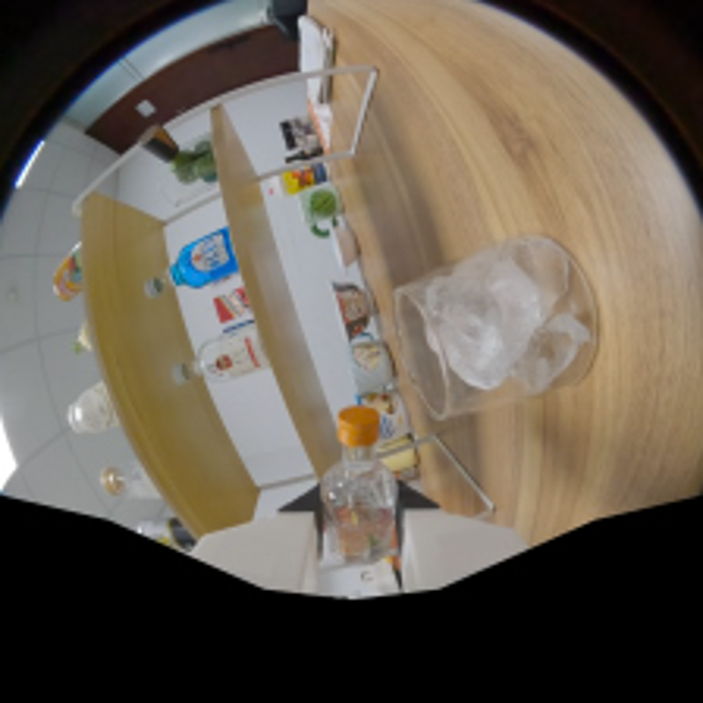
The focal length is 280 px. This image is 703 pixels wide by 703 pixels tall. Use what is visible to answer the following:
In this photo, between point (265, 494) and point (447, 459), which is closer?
point (447, 459)

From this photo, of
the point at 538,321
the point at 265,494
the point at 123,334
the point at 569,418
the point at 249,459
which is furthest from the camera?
the point at 249,459

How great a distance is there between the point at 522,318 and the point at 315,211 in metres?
0.587

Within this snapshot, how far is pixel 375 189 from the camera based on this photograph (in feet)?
1.061

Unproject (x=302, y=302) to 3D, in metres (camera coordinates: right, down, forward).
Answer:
(-0.360, -0.373, 1.982)

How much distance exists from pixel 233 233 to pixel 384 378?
49.8 centimetres

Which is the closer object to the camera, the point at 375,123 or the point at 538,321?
the point at 538,321

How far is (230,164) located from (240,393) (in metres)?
2.103

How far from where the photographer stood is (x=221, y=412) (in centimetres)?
207.4

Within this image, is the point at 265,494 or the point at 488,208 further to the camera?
the point at 265,494

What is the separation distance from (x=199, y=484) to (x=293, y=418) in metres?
0.190

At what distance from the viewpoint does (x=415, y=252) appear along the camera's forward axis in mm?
278

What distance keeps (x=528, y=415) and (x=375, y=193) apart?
12.84 inches

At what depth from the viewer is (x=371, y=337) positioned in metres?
0.703

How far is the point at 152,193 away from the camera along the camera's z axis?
64.12 inches

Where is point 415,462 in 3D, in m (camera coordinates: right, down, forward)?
(0.168, 0.287, 0.666)

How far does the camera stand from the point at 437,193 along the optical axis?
182 mm

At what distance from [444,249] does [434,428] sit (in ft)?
1.003

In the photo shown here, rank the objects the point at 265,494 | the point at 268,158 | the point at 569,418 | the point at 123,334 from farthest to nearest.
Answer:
the point at 268,158
the point at 265,494
the point at 123,334
the point at 569,418

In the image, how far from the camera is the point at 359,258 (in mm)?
608

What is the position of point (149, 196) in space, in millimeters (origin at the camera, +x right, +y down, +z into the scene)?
(-1852, -1441, 1631)

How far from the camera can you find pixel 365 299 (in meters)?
0.605

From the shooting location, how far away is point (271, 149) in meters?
1.711
